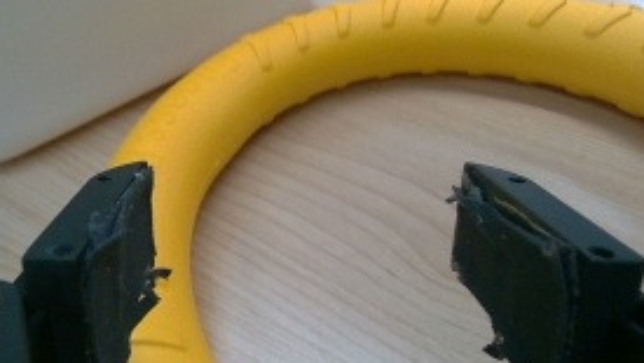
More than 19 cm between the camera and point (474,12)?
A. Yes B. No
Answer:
A
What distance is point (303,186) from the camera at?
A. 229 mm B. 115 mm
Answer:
A
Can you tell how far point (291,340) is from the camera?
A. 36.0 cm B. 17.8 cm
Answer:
B
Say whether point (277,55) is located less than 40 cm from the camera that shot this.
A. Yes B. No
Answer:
A
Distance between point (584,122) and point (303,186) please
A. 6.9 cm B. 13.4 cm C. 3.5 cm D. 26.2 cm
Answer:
B
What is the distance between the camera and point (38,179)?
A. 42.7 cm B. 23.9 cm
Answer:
B
